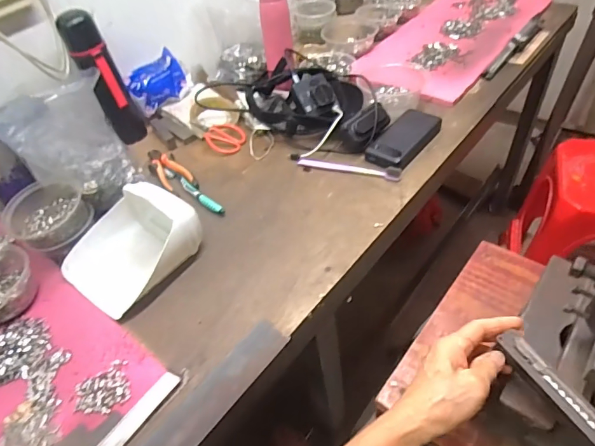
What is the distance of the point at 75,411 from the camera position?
0.473 m

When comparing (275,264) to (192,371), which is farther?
(275,264)

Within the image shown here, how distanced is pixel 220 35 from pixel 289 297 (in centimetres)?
68.2

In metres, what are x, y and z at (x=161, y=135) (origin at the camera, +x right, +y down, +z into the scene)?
(-0.277, -0.179, 0.835)

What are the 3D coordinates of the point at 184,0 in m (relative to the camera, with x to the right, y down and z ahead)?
(-0.252, -0.493, 0.913)

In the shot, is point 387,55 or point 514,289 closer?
point 514,289

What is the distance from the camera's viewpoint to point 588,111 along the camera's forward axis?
1.614 meters

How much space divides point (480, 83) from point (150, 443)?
0.855 meters

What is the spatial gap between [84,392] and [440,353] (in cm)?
40.5

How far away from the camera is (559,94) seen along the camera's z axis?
127.8cm

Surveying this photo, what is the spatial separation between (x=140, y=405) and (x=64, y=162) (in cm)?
37.9

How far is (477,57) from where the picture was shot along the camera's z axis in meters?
0.897

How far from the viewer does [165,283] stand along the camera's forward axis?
1.916ft

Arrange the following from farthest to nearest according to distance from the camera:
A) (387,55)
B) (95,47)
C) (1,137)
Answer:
(387,55)
(95,47)
(1,137)

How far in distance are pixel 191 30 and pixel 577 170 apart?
3.229ft

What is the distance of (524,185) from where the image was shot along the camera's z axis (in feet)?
4.625

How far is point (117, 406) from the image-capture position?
471 mm

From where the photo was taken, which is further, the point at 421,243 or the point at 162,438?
the point at 421,243

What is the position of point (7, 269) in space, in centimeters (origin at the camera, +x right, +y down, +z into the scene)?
(-43.2, 7.0, 61.2)

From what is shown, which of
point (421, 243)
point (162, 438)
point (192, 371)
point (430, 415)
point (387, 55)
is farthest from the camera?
point (421, 243)

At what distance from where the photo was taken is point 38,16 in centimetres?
70.5

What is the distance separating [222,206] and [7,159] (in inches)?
14.71

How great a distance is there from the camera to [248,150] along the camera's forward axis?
78.6cm
